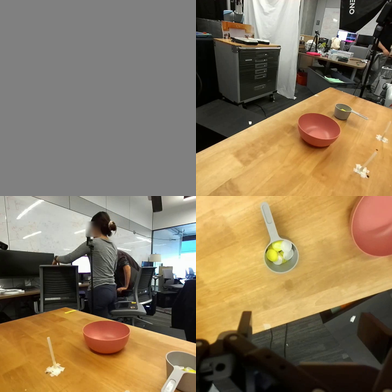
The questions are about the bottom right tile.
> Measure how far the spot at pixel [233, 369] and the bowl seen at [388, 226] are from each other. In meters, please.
0.545 meters.
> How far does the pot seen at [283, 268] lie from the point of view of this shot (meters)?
0.522 meters.
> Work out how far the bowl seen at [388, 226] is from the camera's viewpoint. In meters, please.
0.536 meters.
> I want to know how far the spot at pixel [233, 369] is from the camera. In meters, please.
0.112 meters.
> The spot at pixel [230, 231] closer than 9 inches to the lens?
No.
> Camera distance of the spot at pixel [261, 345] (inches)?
68.0 inches.
